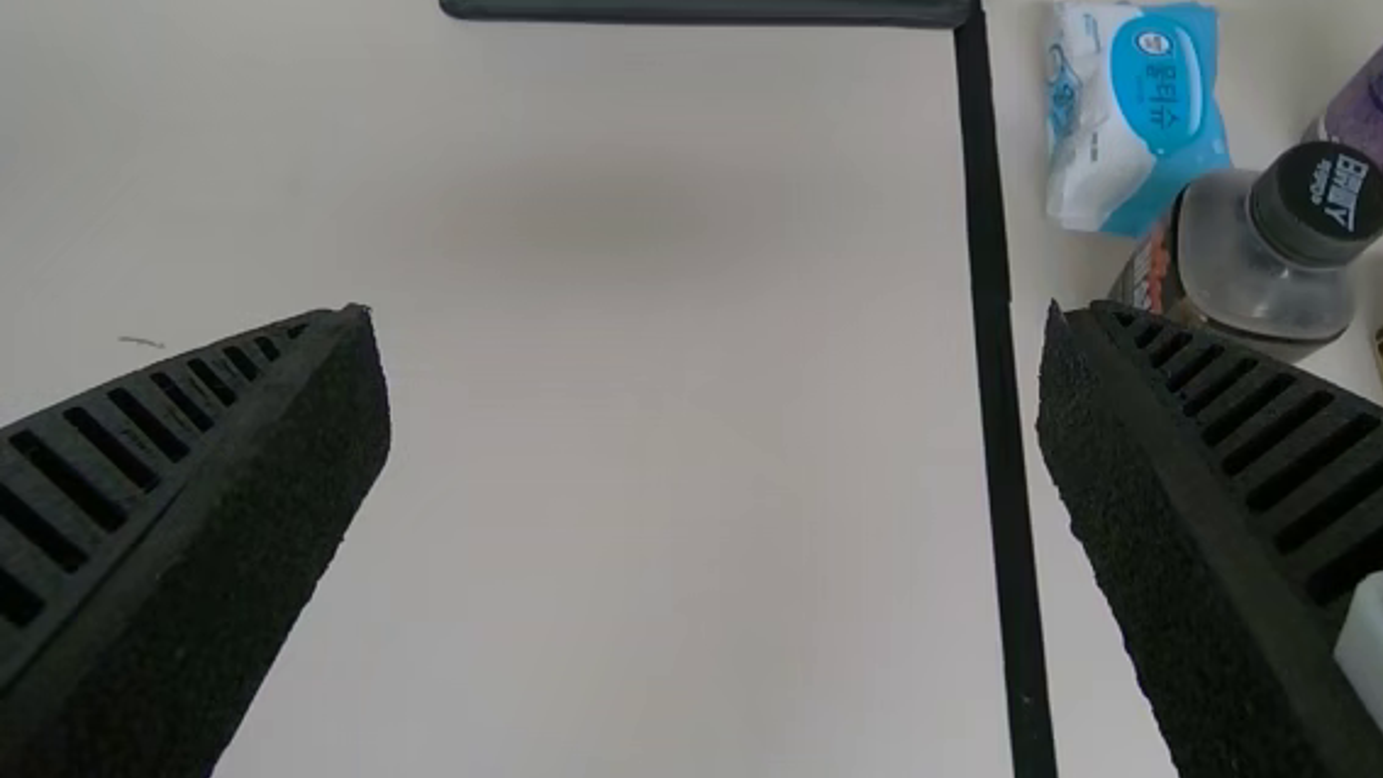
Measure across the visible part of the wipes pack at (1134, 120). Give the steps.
True size ≈ 8.8 cm
Endpoints: (1045, 120), (1223, 120)
Size in the image = 1223 - 1045 = 178 px
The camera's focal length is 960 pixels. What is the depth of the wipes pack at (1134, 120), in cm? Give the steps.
Distance from the camera = focal length * true size / size in the image = 960 * 8.8 / 178 = 47.5 cm
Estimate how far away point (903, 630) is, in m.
0.409
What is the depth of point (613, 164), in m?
0.505
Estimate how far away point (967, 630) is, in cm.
40.9
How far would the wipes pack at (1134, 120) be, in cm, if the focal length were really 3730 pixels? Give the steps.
Distance from the camera = focal length * true size / size in the image = 3730 * 8.8 / 178 = 184.4 cm
